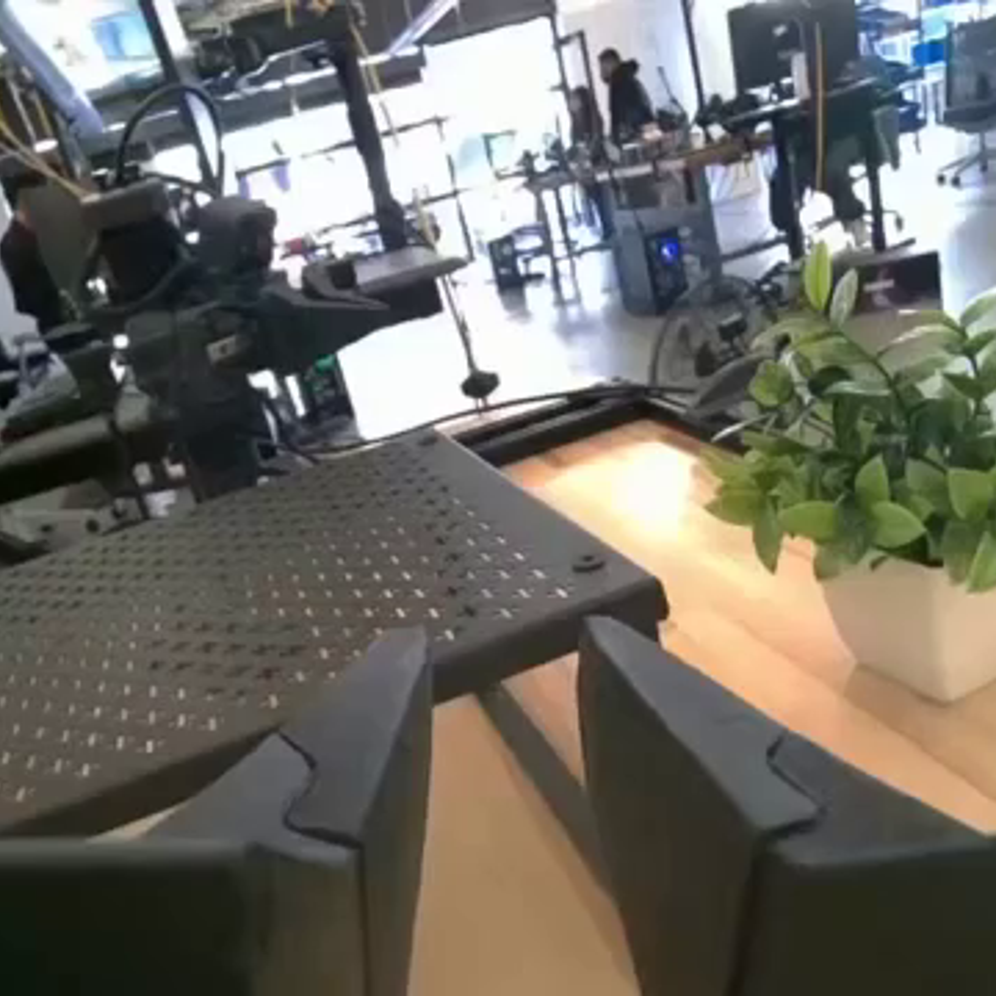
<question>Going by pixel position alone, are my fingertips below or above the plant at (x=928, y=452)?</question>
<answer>In the photo, the fingertips are below the plant at (x=928, y=452).</answer>
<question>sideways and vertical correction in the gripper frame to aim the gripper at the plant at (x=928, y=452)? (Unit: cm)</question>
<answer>It's 17 cm right and 4 cm down.</answer>
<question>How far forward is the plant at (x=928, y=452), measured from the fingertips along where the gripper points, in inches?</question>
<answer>9 in along the approach axis.</answer>
